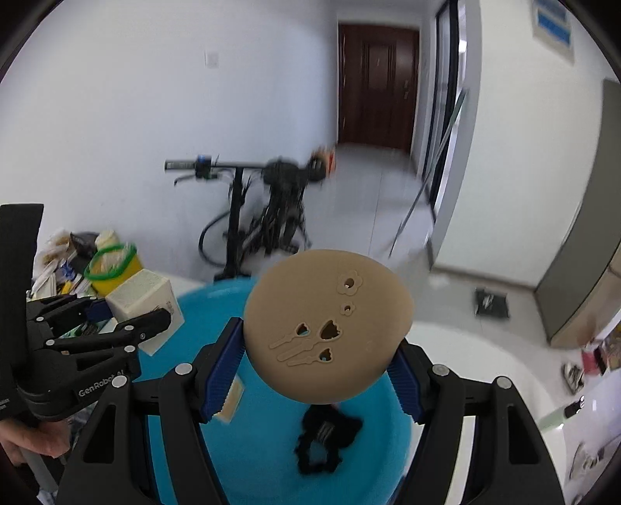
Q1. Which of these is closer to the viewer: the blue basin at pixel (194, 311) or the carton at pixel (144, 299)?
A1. Looks like the carton.

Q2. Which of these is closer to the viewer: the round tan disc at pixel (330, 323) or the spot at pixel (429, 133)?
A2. Looks like the round tan disc at pixel (330, 323).

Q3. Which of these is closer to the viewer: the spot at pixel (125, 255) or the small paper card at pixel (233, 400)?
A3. Looks like the small paper card at pixel (233, 400).

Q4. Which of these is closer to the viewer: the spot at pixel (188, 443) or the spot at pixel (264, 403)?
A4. Looks like the spot at pixel (188, 443).

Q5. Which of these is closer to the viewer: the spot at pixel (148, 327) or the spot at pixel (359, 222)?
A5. Looks like the spot at pixel (148, 327).

